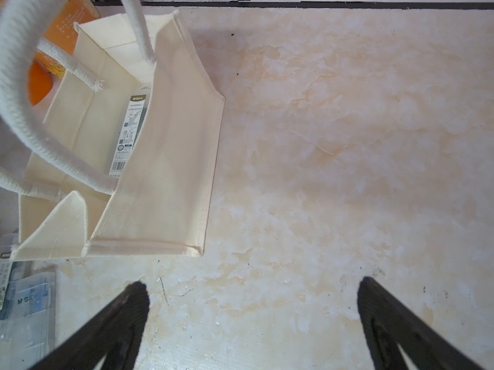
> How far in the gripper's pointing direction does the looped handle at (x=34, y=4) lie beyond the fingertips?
3.8 cm.
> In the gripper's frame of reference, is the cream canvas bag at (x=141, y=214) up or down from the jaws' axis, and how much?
3.6 cm down.
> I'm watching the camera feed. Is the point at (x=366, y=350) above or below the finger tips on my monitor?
Below.
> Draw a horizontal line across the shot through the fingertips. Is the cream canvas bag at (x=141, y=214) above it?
Yes.
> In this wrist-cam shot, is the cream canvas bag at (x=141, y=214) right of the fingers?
No.
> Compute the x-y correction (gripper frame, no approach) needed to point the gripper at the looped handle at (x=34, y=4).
8.5 cm to the left, 10.5 cm up.
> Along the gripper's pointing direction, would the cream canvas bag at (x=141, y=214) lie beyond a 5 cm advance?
Yes.
